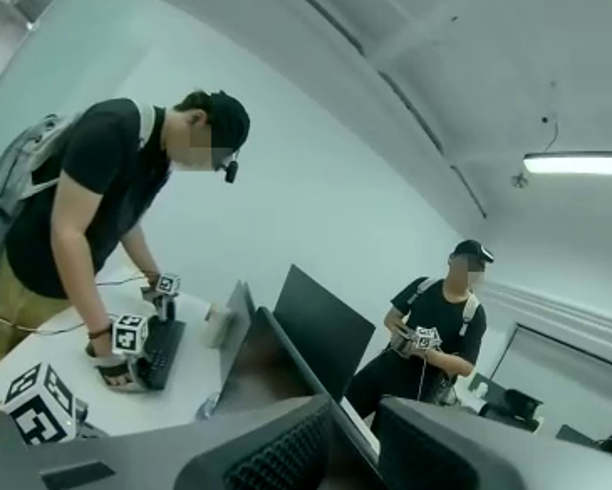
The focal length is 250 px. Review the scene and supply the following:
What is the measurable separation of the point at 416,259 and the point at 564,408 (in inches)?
97.76

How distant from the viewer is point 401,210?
102.39 inches

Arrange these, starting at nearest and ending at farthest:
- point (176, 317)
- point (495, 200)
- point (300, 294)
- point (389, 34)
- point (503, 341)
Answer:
1. point (300, 294)
2. point (176, 317)
3. point (389, 34)
4. point (503, 341)
5. point (495, 200)

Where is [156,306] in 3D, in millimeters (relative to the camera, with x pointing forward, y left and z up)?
(990, 625, -239)

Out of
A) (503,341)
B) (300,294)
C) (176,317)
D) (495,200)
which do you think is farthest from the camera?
(495,200)

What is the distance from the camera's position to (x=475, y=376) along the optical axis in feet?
7.70

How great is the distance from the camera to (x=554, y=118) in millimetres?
1522

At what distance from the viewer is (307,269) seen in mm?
2240

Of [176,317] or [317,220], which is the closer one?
[176,317]

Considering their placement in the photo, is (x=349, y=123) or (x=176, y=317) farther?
(x=349, y=123)

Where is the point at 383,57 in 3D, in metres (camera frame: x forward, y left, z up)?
(2.212, -0.701, 1.930)

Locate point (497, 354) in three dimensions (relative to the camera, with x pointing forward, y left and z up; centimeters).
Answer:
(244.4, -238.6, -138.5)

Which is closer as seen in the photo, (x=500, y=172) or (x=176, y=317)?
(x=176, y=317)

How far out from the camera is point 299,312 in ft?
2.86

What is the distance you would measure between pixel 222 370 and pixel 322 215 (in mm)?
1618

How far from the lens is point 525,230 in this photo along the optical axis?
8.603 ft

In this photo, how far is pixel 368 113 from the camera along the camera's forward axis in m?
2.42

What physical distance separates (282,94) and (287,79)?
0.557ft

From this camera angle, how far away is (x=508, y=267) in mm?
2657

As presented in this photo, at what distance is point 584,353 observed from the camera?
63.20 inches

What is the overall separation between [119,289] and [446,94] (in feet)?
10.47

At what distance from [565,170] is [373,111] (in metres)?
1.89

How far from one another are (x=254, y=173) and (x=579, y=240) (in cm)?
357.9
